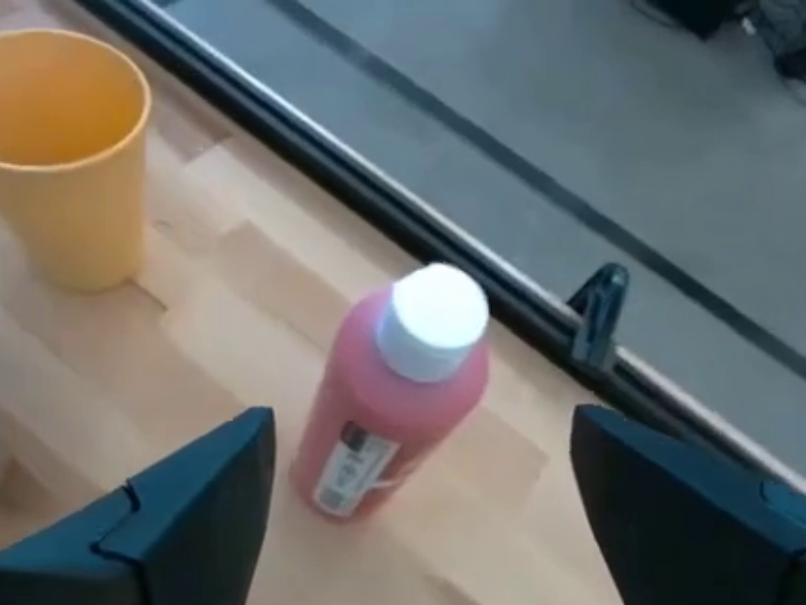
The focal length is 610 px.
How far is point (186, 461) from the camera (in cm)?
8.0
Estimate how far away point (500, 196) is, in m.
1.641
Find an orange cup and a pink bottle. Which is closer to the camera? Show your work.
Orange cup: at (46, 151), depth ~ 29.2 cm
Pink bottle: at (393, 399), depth ~ 17.7 cm
Compare the depths: 17.7 < 29.2
Closer: pink bottle
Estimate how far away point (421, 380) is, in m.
0.174
